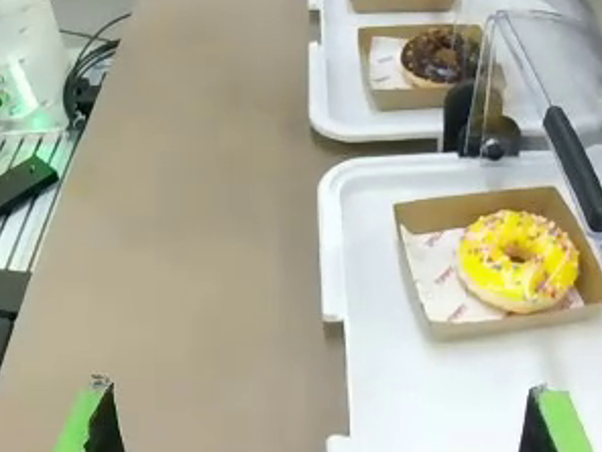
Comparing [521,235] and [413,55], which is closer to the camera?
[521,235]

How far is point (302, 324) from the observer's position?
21.99 inches

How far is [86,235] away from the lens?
0.65 meters

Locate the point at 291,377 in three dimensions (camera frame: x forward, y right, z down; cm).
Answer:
(52.3, -0.6, 10.9)

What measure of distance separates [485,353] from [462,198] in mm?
140

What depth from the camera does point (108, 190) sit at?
2.264 ft

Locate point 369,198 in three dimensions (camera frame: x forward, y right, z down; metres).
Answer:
(0.634, 0.059, -0.024)

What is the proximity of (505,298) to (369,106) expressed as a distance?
0.30 metres

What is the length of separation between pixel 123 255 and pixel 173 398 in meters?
0.16

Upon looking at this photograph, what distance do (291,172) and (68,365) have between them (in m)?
0.28

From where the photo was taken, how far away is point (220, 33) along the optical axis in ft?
2.95

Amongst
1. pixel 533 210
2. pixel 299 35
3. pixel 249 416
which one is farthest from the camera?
pixel 299 35

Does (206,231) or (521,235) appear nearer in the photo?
(521,235)

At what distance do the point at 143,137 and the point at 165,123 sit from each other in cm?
3.2

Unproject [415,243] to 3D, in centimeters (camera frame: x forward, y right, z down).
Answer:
(59.7, 9.4, 1.4)

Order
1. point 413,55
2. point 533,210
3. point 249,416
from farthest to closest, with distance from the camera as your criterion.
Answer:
1. point 413,55
2. point 533,210
3. point 249,416

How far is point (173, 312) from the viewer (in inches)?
22.59

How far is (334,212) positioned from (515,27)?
0.21 m

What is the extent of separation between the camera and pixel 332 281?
1.807ft

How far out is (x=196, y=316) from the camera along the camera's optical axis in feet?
1.87

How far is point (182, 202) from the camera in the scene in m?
0.67

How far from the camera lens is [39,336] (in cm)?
56.3

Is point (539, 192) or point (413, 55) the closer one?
point (539, 192)
